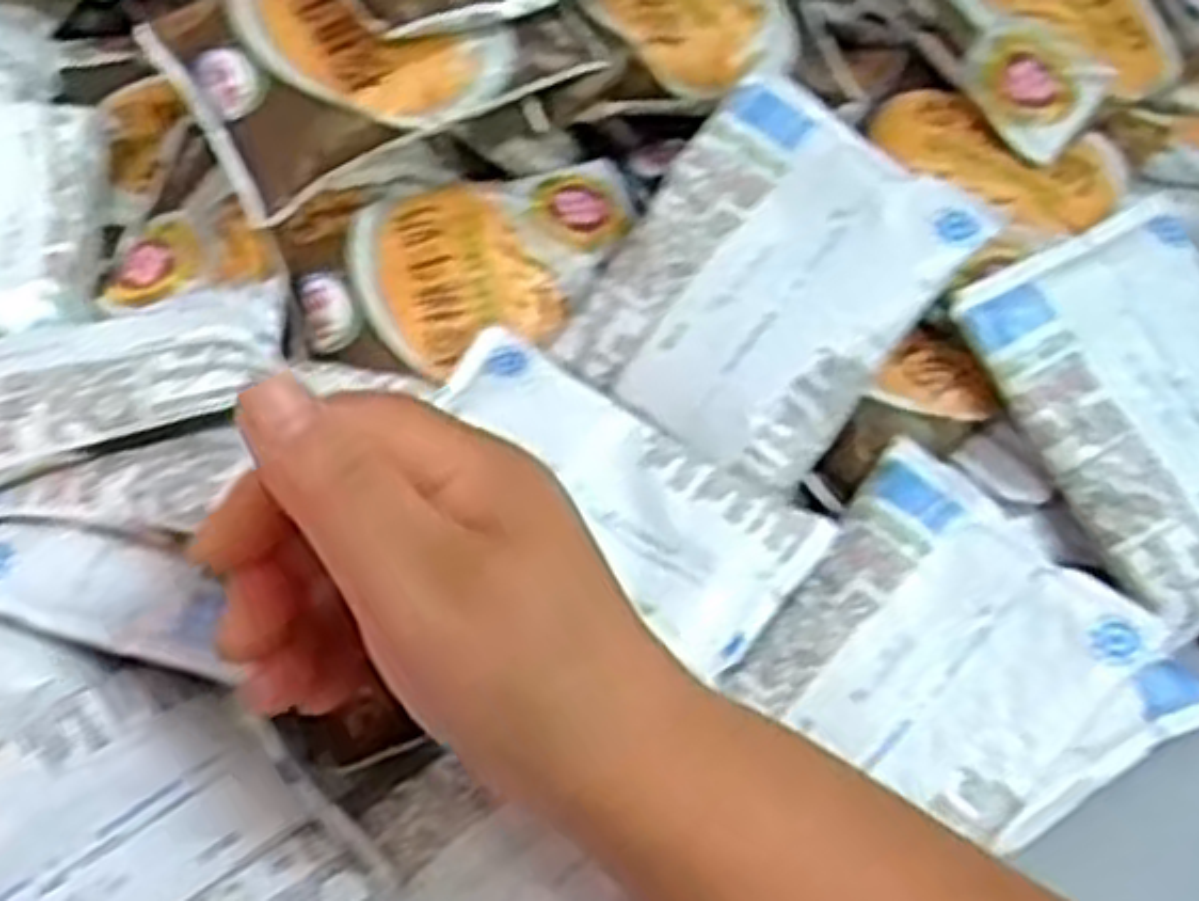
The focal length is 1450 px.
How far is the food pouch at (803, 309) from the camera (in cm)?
47.4
